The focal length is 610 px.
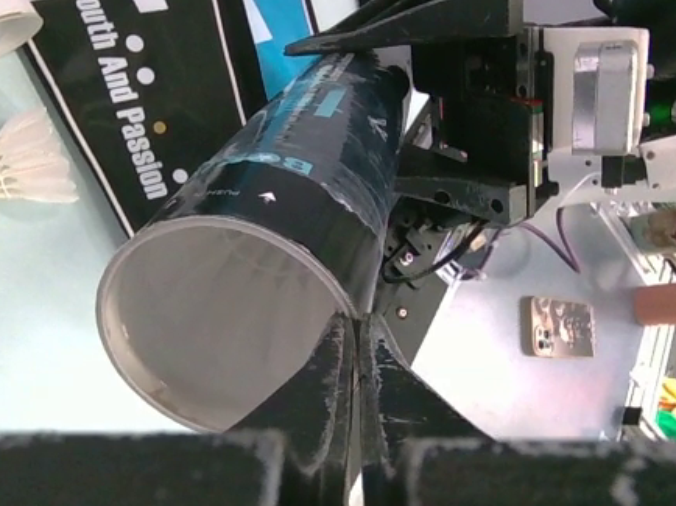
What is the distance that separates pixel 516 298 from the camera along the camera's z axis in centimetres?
73.5

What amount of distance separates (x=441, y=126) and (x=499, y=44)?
0.215ft

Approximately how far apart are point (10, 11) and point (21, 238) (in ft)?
0.47

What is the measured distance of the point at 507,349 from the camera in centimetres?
70.9

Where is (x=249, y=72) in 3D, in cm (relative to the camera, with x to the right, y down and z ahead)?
(-7.4, -15.2, 51.6)

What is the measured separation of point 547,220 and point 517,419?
0.27 metres

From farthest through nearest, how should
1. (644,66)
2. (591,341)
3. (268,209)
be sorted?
(591,341)
(644,66)
(268,209)

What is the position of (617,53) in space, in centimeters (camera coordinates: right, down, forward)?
(10.9, -7.8, 23.2)

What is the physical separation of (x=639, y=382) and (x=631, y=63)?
788 millimetres

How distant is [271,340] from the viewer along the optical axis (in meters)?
0.18

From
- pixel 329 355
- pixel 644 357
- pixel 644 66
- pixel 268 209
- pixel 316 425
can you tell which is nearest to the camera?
pixel 316 425

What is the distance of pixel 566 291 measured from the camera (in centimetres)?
80.3

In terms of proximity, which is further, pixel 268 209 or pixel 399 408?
pixel 268 209

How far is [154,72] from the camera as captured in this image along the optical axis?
0.46 m

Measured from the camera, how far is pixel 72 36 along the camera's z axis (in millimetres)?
435

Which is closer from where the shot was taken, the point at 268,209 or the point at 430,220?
the point at 268,209

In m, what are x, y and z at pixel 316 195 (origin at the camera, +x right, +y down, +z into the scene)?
(-0.005, -0.015, 0.161)

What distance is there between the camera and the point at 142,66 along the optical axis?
0.46 metres

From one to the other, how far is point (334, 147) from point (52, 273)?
0.30 metres

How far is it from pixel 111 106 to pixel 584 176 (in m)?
0.39

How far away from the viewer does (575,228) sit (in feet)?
2.78

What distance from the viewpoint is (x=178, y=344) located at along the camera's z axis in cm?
17.6

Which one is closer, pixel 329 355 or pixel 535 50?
pixel 329 355
